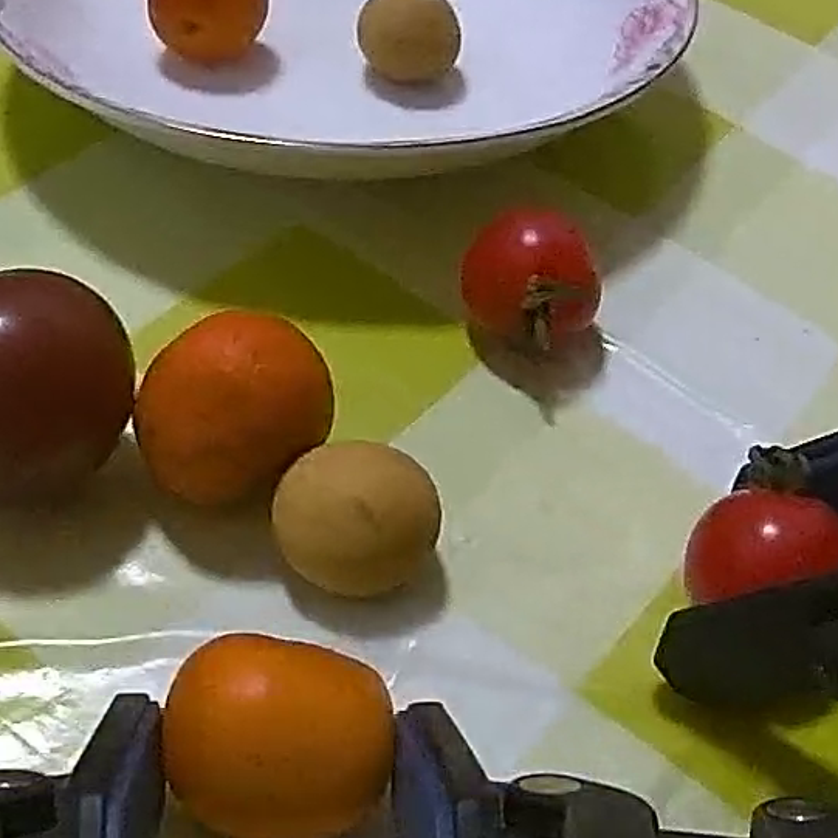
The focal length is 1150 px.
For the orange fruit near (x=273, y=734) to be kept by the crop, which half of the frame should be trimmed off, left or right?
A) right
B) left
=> A) right
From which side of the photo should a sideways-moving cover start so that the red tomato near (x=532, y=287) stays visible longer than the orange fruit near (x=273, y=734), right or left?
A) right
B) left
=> B) left
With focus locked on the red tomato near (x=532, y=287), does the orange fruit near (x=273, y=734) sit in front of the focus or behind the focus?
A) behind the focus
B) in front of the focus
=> B) in front of the focus
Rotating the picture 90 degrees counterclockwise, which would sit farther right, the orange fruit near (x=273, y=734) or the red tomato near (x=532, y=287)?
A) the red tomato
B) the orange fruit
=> B) the orange fruit
